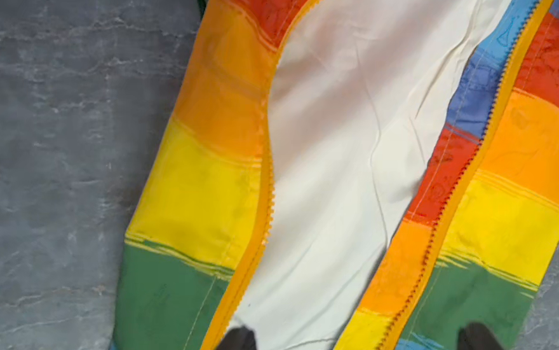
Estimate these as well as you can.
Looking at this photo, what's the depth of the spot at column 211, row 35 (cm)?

Around 19.1 centimetres.

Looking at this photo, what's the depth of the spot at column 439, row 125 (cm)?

Around 24.8 centimetres.

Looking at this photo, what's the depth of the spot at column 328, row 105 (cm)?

Around 23.8 centimetres.

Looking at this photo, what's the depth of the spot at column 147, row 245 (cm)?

Around 22.4 centimetres.

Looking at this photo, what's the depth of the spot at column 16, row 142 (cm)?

Around 22.6 centimetres.

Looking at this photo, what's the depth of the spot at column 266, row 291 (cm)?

Around 25.6 centimetres.

